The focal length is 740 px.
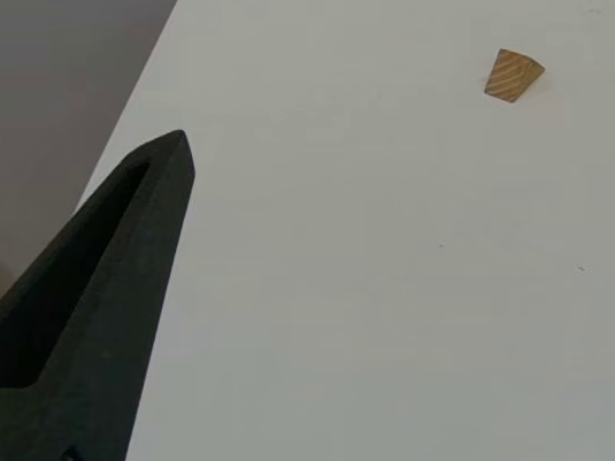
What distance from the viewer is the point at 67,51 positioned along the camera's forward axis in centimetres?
83.9

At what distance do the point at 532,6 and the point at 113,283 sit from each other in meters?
0.572

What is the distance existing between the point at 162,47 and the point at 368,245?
0.958ft

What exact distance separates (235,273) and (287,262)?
0.100 feet

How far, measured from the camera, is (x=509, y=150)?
0.470 metres

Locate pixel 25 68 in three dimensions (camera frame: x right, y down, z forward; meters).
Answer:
(-0.304, -0.180, 0.861)

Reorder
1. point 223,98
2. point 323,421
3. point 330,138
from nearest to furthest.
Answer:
point 323,421
point 330,138
point 223,98

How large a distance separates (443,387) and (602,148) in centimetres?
20.2

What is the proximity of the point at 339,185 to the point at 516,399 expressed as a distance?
0.607 feet

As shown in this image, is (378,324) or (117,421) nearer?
(117,421)

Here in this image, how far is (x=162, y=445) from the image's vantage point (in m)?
0.373

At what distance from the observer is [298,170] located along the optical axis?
49.2cm

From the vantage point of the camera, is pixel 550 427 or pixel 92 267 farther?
pixel 550 427

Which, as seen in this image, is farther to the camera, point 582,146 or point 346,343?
point 582,146

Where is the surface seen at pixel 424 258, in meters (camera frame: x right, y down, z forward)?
(0.068, 0.016, 0.421)

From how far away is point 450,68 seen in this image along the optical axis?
54.2cm

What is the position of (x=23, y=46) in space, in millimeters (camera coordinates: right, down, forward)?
(-300, -199, 841)

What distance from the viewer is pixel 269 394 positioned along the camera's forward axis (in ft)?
1.248

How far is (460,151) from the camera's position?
47.9 cm

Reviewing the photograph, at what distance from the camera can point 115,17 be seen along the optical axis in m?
0.799

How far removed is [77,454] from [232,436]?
0.985ft

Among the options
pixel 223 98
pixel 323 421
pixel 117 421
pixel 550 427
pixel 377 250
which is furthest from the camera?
pixel 223 98

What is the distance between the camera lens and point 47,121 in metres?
0.914
